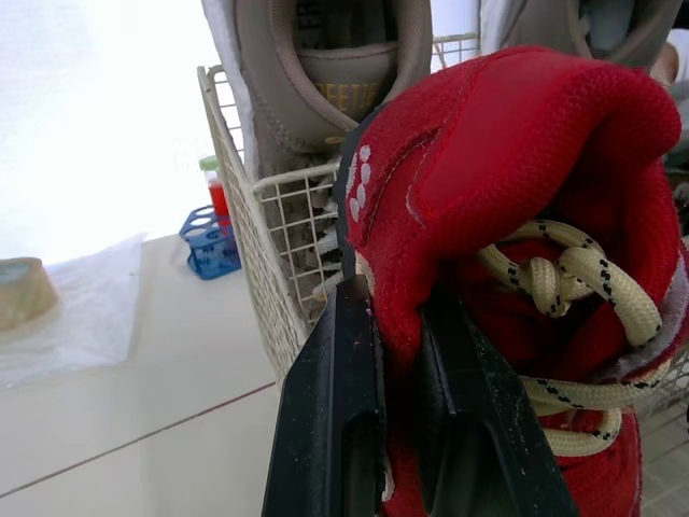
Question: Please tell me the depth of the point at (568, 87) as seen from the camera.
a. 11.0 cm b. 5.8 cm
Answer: b. 5.8 cm

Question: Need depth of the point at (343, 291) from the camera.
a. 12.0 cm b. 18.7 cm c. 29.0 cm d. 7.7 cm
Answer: d. 7.7 cm

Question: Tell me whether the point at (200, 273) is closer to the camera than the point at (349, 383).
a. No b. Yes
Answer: a. No

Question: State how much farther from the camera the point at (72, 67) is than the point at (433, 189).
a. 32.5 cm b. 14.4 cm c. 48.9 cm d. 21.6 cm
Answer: c. 48.9 cm

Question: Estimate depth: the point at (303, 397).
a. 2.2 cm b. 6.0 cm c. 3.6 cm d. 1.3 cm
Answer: b. 6.0 cm

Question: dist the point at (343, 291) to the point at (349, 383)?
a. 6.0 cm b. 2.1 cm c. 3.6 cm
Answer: b. 2.1 cm

